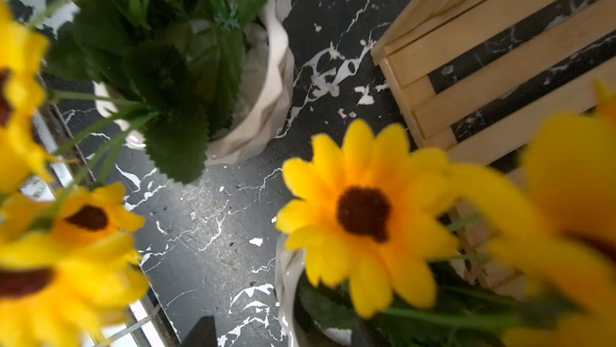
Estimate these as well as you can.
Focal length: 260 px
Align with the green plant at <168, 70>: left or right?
Left
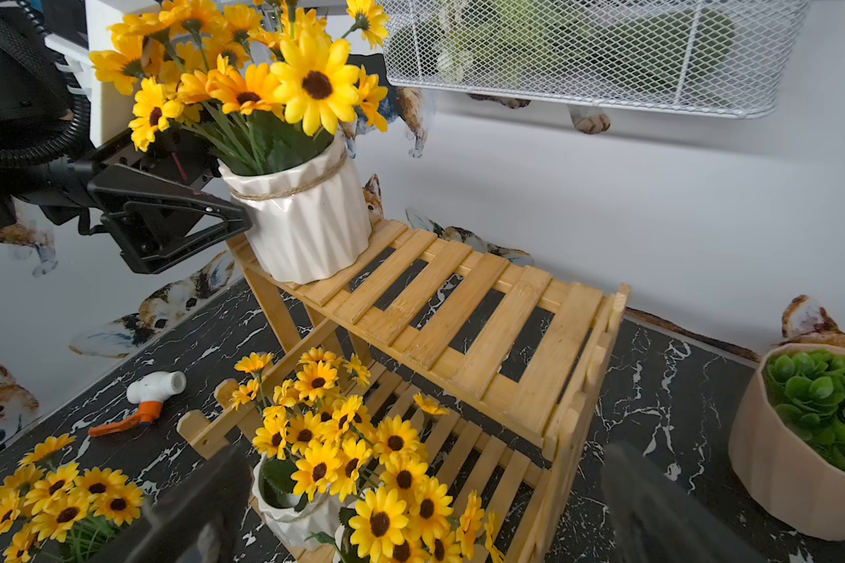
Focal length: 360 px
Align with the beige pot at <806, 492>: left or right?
Right
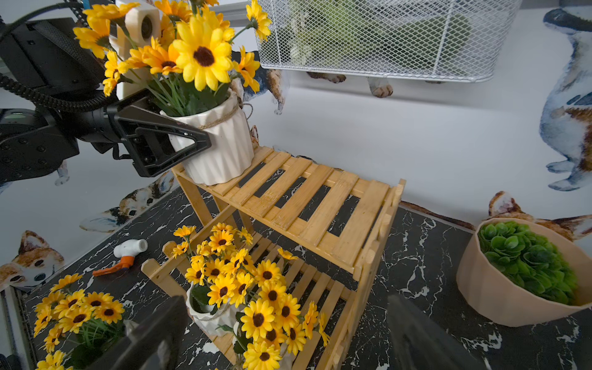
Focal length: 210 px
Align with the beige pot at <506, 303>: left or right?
Right
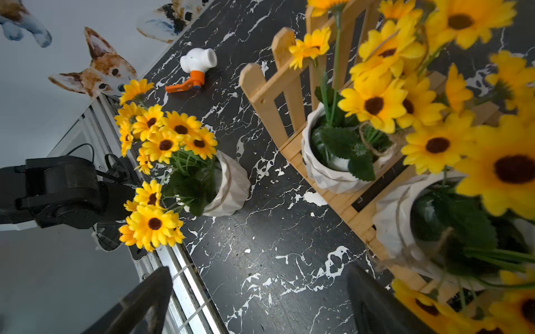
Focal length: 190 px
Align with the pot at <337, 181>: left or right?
Right
